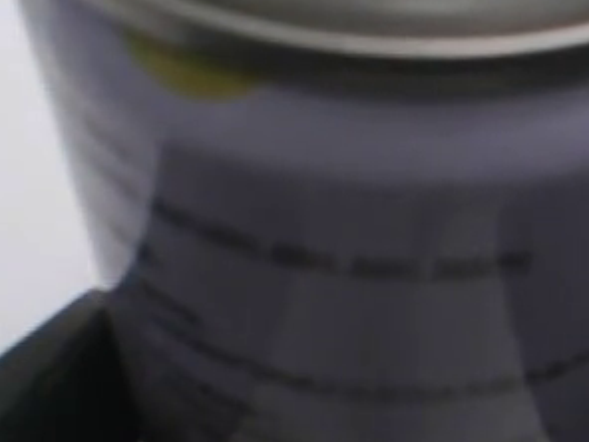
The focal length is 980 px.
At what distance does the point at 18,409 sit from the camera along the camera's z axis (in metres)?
0.095

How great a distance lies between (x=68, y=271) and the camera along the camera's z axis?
0.756ft

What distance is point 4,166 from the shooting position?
253 mm

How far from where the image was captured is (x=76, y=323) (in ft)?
0.370

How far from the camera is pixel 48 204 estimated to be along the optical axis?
245mm

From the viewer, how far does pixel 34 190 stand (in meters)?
0.248
